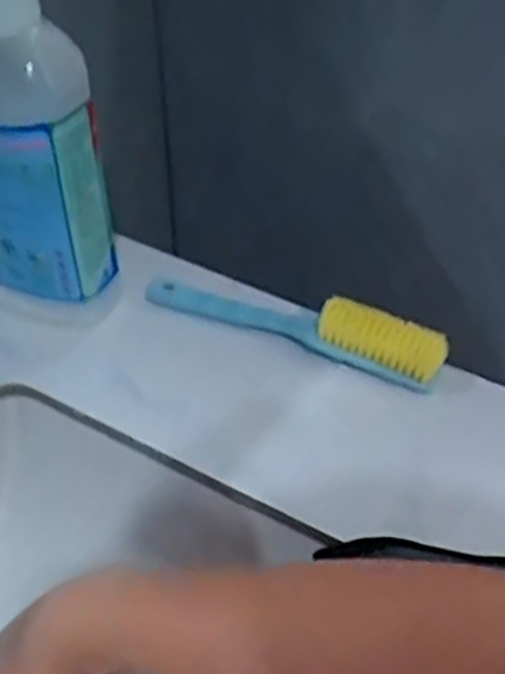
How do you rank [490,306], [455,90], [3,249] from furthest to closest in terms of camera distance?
1. [490,306]
2. [455,90]
3. [3,249]

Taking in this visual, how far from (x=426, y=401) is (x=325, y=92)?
0.32 metres

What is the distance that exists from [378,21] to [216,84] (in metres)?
0.18

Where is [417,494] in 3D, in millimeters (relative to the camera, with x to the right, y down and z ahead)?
(101, 96, 485)

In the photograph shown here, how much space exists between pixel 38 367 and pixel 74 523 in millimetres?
113

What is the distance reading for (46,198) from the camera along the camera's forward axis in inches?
21.22

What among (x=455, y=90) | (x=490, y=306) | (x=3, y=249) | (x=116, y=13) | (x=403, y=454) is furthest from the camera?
(x=490, y=306)

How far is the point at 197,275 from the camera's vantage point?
2.120ft

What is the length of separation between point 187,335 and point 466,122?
0.986 ft

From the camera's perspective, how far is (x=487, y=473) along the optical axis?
1.646ft

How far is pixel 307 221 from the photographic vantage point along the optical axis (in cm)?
83.9

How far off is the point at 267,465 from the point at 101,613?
0.15 metres

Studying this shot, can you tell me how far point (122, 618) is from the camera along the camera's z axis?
14.80 inches

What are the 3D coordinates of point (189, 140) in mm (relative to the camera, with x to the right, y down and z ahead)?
(-62, -194, 822)

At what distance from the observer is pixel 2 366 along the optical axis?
58.7cm

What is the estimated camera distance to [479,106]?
65.8cm

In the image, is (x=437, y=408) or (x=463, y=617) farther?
(x=437, y=408)

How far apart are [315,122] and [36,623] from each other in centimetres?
51.8

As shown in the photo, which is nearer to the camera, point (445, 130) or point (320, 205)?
point (445, 130)

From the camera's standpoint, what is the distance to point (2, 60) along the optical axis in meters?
0.49

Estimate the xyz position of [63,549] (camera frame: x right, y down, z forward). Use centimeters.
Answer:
(-13.0, 14.6, 56.1)

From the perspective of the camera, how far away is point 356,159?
2.493 feet

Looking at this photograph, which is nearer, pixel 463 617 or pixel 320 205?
pixel 463 617
